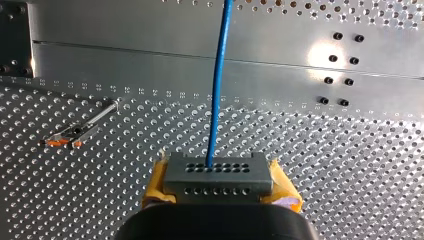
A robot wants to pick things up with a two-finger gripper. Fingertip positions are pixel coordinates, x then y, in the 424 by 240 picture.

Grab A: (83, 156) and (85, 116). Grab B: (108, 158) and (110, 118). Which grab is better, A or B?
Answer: A

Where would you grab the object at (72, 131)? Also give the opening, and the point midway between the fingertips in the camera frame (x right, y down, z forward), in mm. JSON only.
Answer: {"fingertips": [[40, 123], [96, 149]], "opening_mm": 60, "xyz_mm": [-146, 8, 307]}

